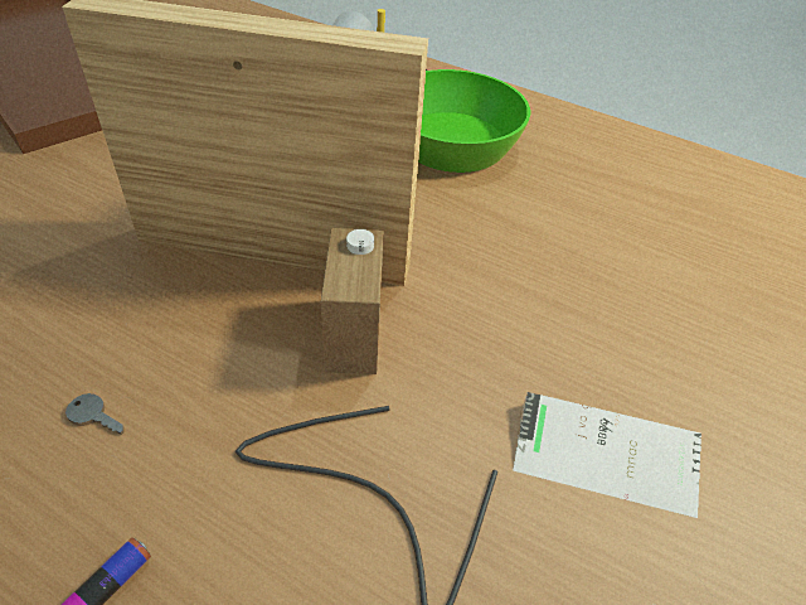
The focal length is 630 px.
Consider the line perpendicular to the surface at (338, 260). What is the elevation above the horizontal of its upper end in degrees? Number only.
90

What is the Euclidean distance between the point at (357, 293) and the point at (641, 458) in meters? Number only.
0.20

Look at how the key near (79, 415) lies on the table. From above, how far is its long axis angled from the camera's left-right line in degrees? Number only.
39

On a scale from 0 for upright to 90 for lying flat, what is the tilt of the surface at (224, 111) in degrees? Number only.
0

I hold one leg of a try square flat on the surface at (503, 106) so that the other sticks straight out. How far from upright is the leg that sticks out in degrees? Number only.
68

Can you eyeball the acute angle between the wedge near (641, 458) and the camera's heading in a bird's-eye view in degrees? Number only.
79

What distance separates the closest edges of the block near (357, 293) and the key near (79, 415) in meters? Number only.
0.13

